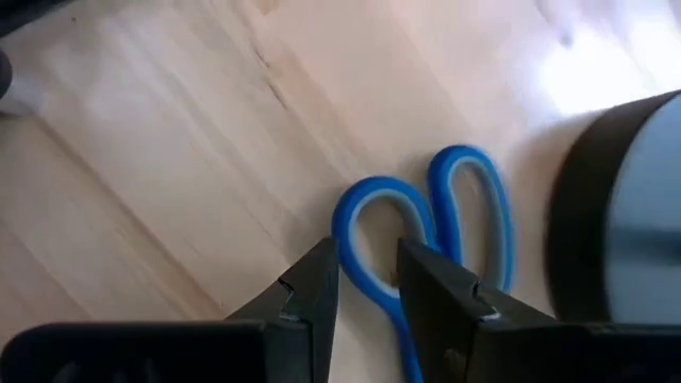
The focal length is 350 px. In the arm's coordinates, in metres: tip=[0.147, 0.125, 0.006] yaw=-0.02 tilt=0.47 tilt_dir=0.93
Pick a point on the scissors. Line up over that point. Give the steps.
Scissors: pixel (427, 230)
Spot straight below the gripper: (358, 248)
Error right in the image ~ 0.029 m
Error up in the image ~ 0.006 m
Image right, in the arm's axes = (cos(yaw), sin(yaw)) = (cos(-0.02), sin(-0.02)) = (1.000, -0.020)
Image up, in the arm's axes = (-sin(yaw), cos(yaw)) = (0.020, 1.000)
Move = error right * image right + error up * image up = 0.029 * (1.000, -0.020) + 0.006 * (0.020, 1.000) = (0.029, 0.005) m
Target = tip + move = (0.147, 0.125) + (0.029, 0.005) = (0.176, 0.130) m
Distance to move = sqrt(0.029**2 + 0.005**2) = 0.029 m
Lined up before moving (within 0.02 m)? 0.029 >= 0.02, so no
